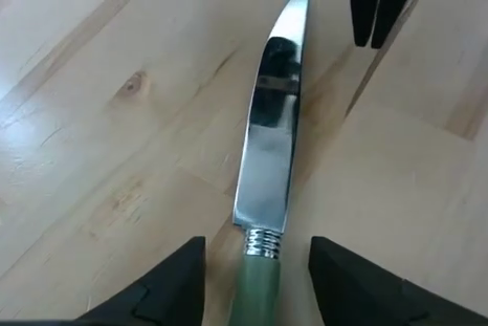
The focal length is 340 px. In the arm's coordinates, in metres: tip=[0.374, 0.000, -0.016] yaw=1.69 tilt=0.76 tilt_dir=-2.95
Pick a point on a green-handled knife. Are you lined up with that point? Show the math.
Green-handled knife: at (263, 210)
Where the gripper would land if lowered vertically: (260, 251)
Offset right in the image ≈ 0.002 m
Offset up in the image ≈ 0.013 m
Image right, in the arm's axes = (cos(yaw), sin(yaw)) = (cos(1.69), sin(1.69)) = (-0.119, 0.993)
Image up, in the arm's axes = (-sin(yaw), cos(yaw)) = (-0.993, -0.119)
Move = offset right * image right + offset up * image up = 0.002 * (-0.119, 0.993) + 0.013 * (-0.993, -0.119) = (-0.013, 0.000) m
Target = tip + move = (0.374, 0.000) + (-0.013, 0.000) = (0.361, 0.000) m
Distance to move = sqrt((-0.013)^2 + 0.000^2) = 0.013 m
Lined up (within 0.02 m)? 0.013 < 0.02, so yes
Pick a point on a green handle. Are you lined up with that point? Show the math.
Green handle: at (258, 299)
Where the gripper would land if lowered vertically: (260, 251)
Offset right in the image ≈ -0.001 m
Offset up in the image ≈ -0.015 m
Image right, in the arm's axes = (cos(yaw), sin(yaw)) = (cos(1.69), sin(1.69)) = (-0.119, 0.993)
Image up, in the arm's axes = (-sin(yaw), cos(yaw)) = (-0.993, -0.119)
Move = offset right * image right + offset up * image up = -0.001 * (-0.119, 0.993) + (-0.015) * (-0.993, -0.119) = (0.015, 0.001) m
Target = tip + move = (0.374, 0.000) + (0.015, 0.001) = (0.389, 0.001) m
Distance to move = sqrt(0.015^2 + 0.001^2) = 0.015 m
Lined up (within 0.02 m)? 0.015 < 0.02, so yes
